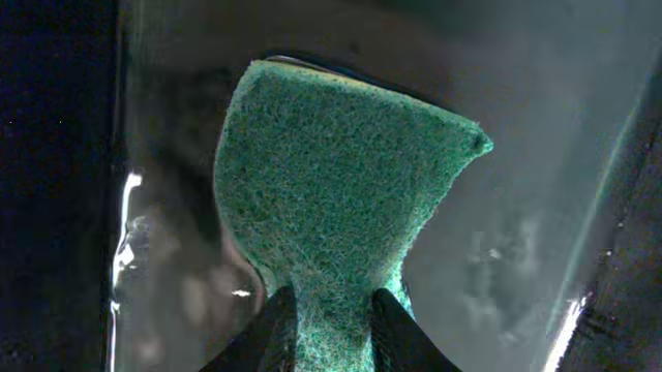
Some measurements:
- the point at (x=447, y=292)-the point at (x=198, y=278) closer to camera: The point at (x=198, y=278)
- the point at (x=239, y=109) camera range: 3.2 in
- the point at (x=518, y=39) z-depth: 4.3 in
- depth reading for the point at (x=481, y=101): 4.4 in
- direct distance the point at (x=447, y=292)–the point at (x=184, y=154): 4.2 in
- depth at the point at (x=184, y=154): 3.9 in
